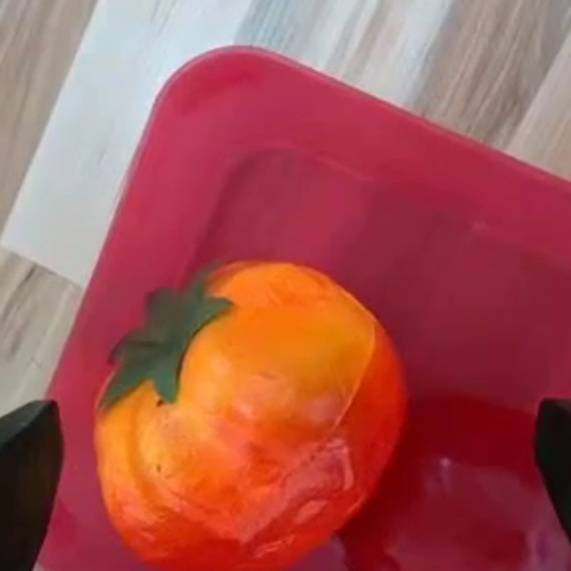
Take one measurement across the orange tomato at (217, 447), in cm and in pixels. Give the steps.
Real size ≈ 7.2 cm
Opposite edges: (117, 527), (377, 321)
Size in the image = √((377 - 117)² + (527 - 321)²) = 332 px
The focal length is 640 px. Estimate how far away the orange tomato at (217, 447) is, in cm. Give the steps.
Depth = focal length × real size / size in the image = 640 × 7.2 / 332 = 13.9 cm
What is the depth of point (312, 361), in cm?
12.8
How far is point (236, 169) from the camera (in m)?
0.200
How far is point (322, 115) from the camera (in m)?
0.196
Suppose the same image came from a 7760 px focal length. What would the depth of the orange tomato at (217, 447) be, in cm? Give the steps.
Depth = focal length × real size / size in the image = 7760 × 7.2 / 332 = 168.3 cm
